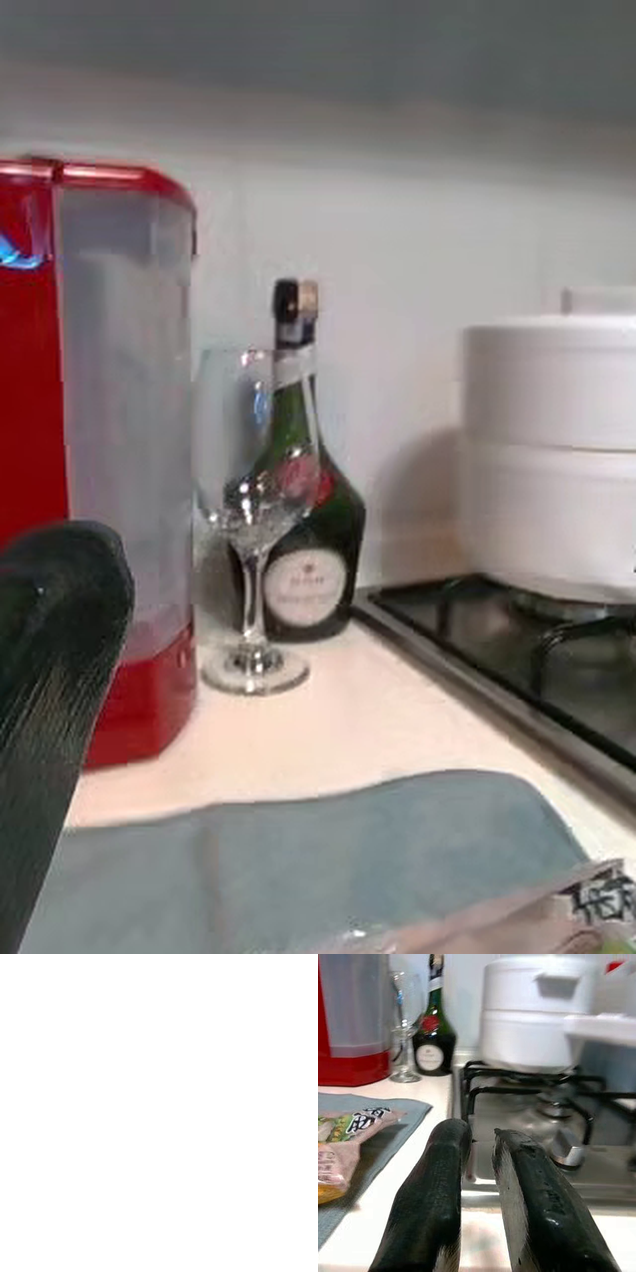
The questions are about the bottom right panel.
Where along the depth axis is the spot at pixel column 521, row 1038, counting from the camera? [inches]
Estimated at 16.1 in.
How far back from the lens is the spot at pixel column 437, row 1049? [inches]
Close to 21.3 in.
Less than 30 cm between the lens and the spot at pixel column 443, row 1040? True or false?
False.
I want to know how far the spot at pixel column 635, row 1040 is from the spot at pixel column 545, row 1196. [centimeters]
~32.4 cm
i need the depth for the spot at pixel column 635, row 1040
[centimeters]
Close to 32.2 cm.
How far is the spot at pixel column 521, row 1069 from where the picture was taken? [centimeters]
The depth is 42.6 cm.
